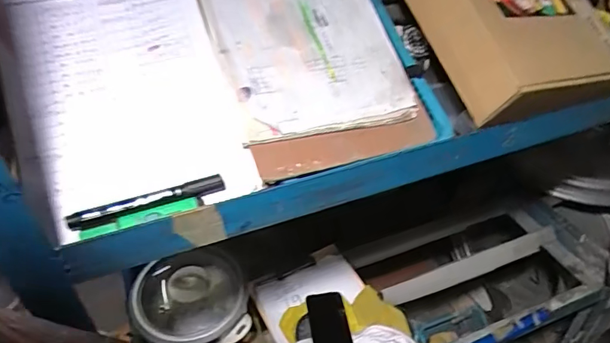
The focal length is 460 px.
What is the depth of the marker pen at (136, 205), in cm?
43.3
